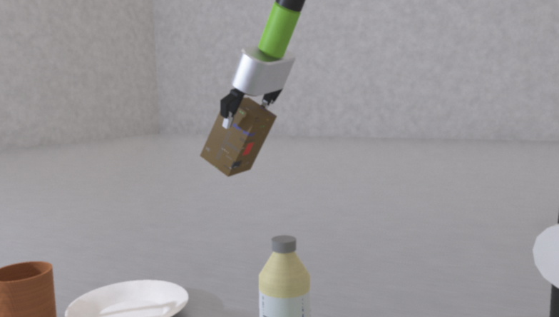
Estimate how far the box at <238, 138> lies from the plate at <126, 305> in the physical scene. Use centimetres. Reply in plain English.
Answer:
Roughly 31.9 cm in a straight line.
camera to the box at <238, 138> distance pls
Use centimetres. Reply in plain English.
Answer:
About 76.6 cm.
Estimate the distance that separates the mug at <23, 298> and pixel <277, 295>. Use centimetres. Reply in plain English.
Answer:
31.2 cm
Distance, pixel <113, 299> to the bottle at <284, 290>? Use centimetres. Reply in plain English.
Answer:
About 34.4 cm apart.
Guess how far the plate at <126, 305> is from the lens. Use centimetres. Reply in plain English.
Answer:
I'd estimate 71.6 cm.
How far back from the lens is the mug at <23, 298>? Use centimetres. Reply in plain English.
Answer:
Maybe 55.5 cm.
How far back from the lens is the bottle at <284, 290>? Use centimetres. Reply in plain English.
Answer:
53.0 cm from the camera.
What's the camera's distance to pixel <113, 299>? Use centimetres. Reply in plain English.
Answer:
Depth: 72.8 cm.
